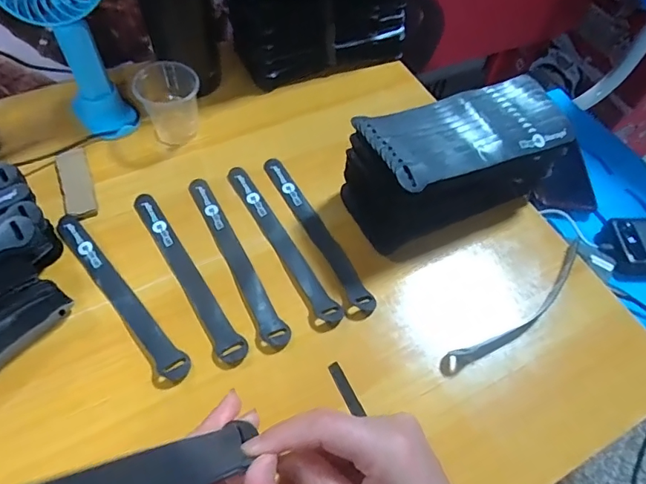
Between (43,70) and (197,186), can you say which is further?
(43,70)

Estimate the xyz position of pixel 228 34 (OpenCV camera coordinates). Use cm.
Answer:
(-13.2, -28.9, 66.0)

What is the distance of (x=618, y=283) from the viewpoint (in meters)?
0.58

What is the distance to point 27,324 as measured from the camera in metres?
0.39

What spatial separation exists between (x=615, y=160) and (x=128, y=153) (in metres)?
0.69

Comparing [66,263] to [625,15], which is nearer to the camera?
[66,263]

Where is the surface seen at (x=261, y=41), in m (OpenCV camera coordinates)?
(-0.070, -0.230, 0.545)

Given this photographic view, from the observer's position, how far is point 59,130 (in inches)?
21.70

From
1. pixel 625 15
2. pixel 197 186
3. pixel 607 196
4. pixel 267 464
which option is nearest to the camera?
pixel 267 464

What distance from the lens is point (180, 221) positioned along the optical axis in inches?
18.67

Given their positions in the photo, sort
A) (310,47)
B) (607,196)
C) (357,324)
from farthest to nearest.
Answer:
(607,196)
(310,47)
(357,324)

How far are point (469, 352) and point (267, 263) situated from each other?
0.649 feet

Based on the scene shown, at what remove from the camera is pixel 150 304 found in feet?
1.39

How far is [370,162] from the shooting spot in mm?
411

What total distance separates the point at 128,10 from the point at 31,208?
0.984 feet

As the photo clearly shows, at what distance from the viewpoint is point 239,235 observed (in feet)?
1.54

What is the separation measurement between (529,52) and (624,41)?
0.25 m

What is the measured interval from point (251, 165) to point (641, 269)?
50.9 centimetres

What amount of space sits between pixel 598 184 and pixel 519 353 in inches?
16.83

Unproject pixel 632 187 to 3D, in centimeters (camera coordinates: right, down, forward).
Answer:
(45.0, -7.9, 69.1)

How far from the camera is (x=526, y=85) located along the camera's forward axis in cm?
48.3

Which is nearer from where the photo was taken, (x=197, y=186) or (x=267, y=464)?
(x=267, y=464)

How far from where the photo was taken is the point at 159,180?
50.5 cm
